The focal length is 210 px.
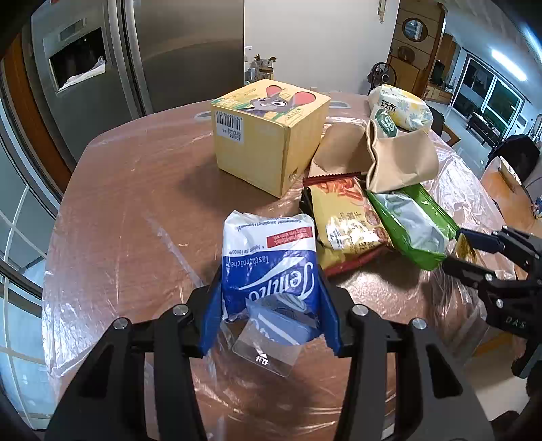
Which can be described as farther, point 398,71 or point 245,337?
point 398,71

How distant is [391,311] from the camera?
0.131 metres

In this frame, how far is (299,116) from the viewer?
0.445 feet

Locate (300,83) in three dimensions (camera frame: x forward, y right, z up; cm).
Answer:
(162.9, 29.9, 129.0)

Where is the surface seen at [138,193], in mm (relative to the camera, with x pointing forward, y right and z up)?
(185, -135, 29)

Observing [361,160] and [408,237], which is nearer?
[408,237]

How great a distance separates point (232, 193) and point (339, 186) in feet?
0.313

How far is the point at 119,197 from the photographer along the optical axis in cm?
18.1

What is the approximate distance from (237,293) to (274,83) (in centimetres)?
19.0

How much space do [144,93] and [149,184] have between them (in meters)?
0.710

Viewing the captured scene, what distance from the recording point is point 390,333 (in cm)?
6.3

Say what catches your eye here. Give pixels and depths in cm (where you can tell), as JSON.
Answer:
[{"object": "steel fridge", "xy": [152, 51]}, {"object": "yellow snack bag", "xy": [345, 217], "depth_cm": 14.6}, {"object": "yellow cartoon box", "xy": [267, 132], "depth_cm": 13.9}]

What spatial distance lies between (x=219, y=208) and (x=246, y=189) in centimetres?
3.2

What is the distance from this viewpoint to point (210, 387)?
9.8 centimetres

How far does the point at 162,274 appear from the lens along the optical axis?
5.55 inches

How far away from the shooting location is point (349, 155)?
0.199 m

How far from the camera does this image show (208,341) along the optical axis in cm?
7.0

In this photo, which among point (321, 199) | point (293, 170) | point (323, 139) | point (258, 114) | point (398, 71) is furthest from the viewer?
point (398, 71)
